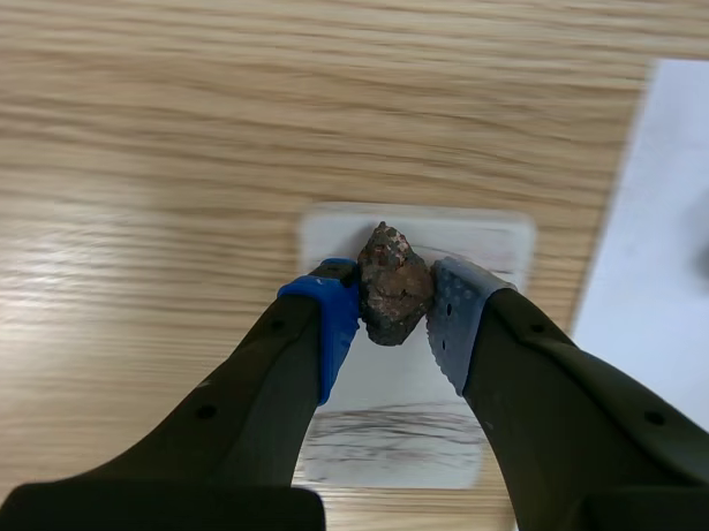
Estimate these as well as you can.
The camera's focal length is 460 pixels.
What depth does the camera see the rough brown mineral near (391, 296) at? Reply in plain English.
It's 0.137 metres away.

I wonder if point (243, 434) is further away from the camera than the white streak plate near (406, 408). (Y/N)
N

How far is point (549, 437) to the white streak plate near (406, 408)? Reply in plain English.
It comes to 0.059 metres.

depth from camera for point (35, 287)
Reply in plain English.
That's 0.135 metres.

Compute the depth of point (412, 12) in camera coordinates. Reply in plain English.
I'd estimate 0.105 metres.

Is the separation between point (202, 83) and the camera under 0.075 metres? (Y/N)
N

